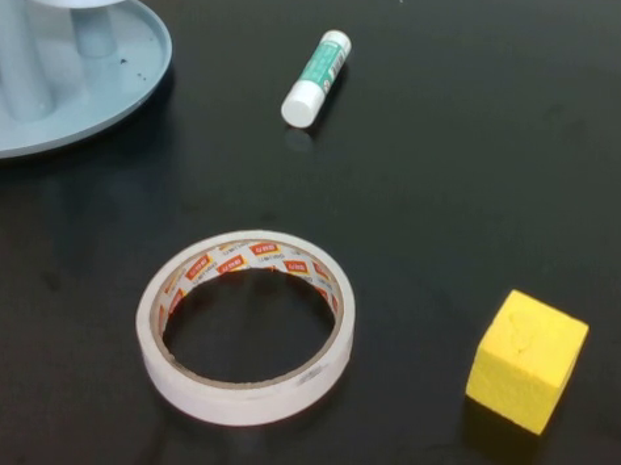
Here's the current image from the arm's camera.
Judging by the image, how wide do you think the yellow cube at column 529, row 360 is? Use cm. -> My estimate is 4 centimeters.
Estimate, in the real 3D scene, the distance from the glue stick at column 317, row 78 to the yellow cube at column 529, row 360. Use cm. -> Around 23 centimeters, point to point.
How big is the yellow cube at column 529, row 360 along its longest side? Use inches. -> Roughly 2 inches.
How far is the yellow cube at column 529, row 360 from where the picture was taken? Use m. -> I'd say 0.31 meters.
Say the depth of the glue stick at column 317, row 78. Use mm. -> The camera is 479 millimeters from the glue stick at column 317, row 78.
